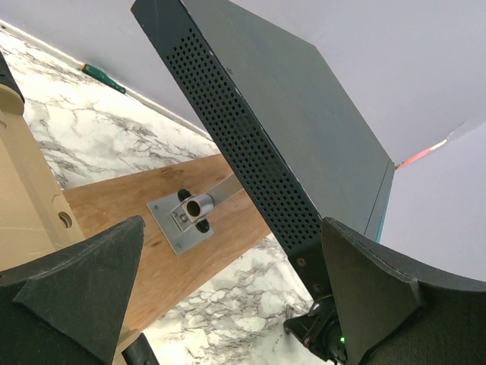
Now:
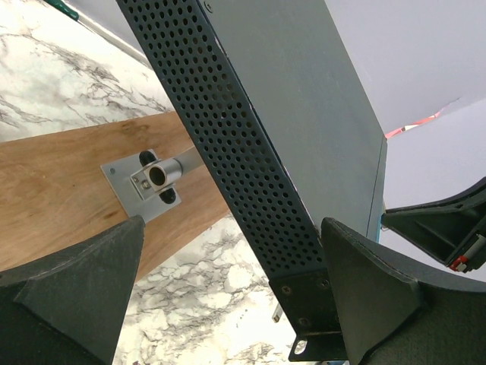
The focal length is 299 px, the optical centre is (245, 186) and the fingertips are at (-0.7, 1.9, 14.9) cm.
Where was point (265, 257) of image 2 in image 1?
[286, 242]
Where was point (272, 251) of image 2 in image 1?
[291, 237]
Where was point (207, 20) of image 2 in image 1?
[229, 78]
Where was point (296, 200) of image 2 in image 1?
[303, 193]
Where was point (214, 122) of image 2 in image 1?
[238, 142]
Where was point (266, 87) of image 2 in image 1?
[272, 117]
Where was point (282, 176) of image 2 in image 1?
[291, 177]
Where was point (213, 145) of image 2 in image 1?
[238, 158]
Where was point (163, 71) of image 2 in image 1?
[202, 113]
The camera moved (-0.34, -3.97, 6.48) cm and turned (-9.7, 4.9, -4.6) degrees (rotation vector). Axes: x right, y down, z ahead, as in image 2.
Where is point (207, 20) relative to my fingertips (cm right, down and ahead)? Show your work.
In image 1: (229, 78)
Lens distortion: small
With the camera's turn undone = (229, 78) rotated by (9.7, -4.9, 4.6) degrees = (212, 13)
Disparity in y = 13 - 20 = -7 px, too small to triangulate
Estimated depth ≈ 13.7 cm
Right of the camera = (x - centre x) × depth / focal length = (207 - 245) × 13.7 / 299 = -1.7 cm
Down from the camera = (y - centre y) × depth / focal length = (20 - 186) × 13.7 / 299 = -7.6 cm
From the fingertips = (right, down, depth) - fingertips = (-1.7, -7.6, 13.7) - (-0.7, 1.9, 14.9) = (-1.0, -9.5, -1.2) cm
Would closing now pinch that exact spot? no
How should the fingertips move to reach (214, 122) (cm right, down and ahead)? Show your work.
In image 1: (238, 142)
Lens distortion: small
With the camera's turn undone = (238, 142) rotated by (9.7, -4.9, 4.6) degrees = (217, 87)
Disparity in y = 87 - 122 = -35 px
Pixels from centre = 87 - 186 = -99 px
Depth = (focal length × move down - pixels from centre × move ahead) / disparity = (299 × (-3.97) - (-99) × 6.48) / (-35) = (-1187.03 - (-641.52)) / (-35) = -545.51 / (-35) = 15.6 cm
Right of the camera = (x - centre x) × depth / focal length = (214 - 245) × 15.6 / 299 = -1.6 cm
Down from the camera = (y - centre y) × depth / focal length = (122 - 186) × 15.6 / 299 = -3.3 cm
From the fingertips = (right, down, depth) - fingertips = (-1.6, -3.3, 15.6) - (-0.7, 1.9, 14.9) = (-0.9, -5.2, 0.7) cm
Would closing now pinch that exact spot? no
